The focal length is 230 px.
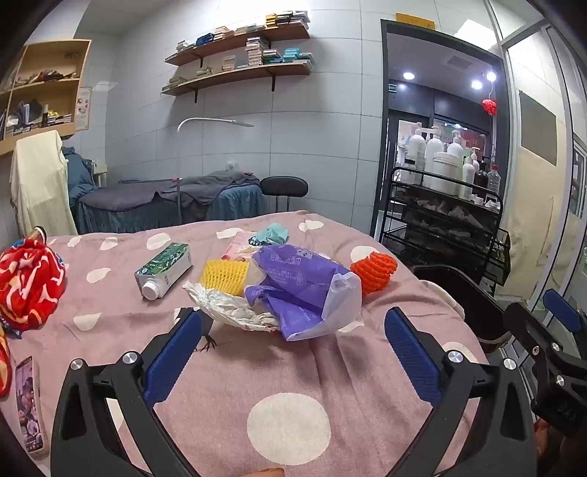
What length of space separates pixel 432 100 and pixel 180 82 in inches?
170.27

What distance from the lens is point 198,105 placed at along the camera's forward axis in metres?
1.440

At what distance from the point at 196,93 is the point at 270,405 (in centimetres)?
202.2

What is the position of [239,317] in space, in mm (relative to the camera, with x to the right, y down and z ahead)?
(-63, 82, 245)

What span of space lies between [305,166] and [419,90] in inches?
149.84

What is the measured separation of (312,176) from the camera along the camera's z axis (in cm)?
144.4

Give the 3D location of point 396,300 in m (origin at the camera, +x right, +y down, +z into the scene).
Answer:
(0.147, 0.078, 0.294)

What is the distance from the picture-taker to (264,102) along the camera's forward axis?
132.5cm

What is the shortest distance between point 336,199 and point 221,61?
142.9 cm

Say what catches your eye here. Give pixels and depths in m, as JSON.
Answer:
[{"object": "bed", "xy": [286, 426], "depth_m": 0.138}, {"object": "purple bag", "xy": [301, 290], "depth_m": 0.214}]

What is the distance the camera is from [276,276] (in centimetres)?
24.0

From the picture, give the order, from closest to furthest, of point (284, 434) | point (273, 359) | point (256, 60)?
point (284, 434) → point (273, 359) → point (256, 60)

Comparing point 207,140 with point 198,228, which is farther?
point 207,140

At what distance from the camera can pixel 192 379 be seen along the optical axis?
177mm

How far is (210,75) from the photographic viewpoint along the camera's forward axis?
1.166 m

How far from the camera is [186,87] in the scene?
51.12 inches

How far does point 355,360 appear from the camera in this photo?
0.197 m

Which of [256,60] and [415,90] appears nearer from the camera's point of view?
[256,60]
